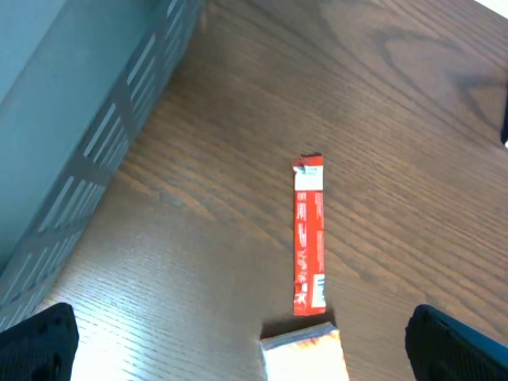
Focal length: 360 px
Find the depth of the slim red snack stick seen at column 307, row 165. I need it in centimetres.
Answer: 36.1
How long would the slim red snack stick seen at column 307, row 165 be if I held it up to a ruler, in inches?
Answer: 6.2
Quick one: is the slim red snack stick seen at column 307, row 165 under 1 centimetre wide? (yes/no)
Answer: no
